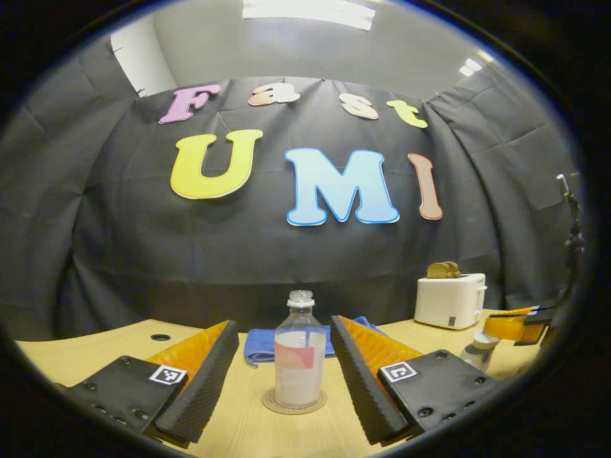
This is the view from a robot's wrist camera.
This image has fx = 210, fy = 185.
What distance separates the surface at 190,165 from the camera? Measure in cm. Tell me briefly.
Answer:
56.7 centimeters, roughly.
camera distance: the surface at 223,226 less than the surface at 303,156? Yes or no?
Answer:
yes
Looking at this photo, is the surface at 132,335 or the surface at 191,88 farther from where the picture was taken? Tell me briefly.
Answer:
The surface at 191,88, I'd say.
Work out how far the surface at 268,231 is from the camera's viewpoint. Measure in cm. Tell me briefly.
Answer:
Roughly 57.7 centimeters.
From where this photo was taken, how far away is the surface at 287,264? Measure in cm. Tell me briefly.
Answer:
It's 56.8 centimeters away.
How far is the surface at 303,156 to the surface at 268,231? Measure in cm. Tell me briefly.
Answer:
Around 31.2 centimeters.
